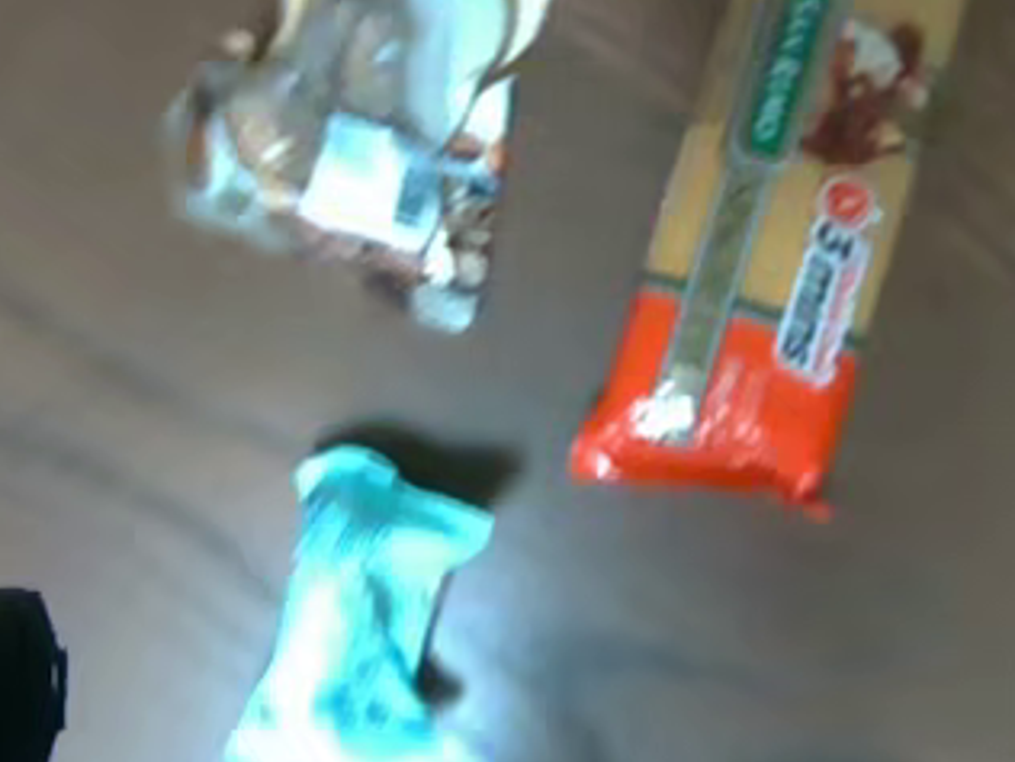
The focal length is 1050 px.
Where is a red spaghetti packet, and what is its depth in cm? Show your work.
Location: (727, 393)
Endpoints: (707, 79), (916, 142)
Size in pixels = √((916 - 707)² + (142 - 79)²) = 218 px
Physical size ≈ 8.0 cm
Distance = focal length × physical size / size in pixels = 1050 × 8.0 / 218 = 38.5 cm
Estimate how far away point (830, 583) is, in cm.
40.1
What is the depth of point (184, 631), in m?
0.408
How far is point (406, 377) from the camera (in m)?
0.412
